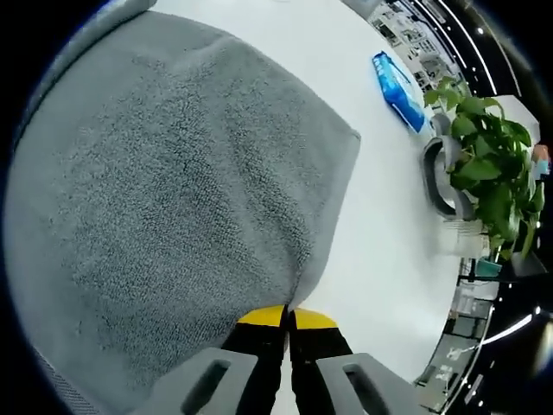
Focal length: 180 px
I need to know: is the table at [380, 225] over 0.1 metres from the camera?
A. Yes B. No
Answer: A. Yes
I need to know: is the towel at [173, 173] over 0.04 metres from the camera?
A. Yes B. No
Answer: A. Yes
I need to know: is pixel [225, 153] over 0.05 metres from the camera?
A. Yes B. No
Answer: A. Yes
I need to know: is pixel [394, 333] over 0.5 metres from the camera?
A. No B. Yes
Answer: A. No
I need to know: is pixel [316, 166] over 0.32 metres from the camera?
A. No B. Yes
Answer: A. No
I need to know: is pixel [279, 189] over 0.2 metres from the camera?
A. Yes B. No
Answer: B. No
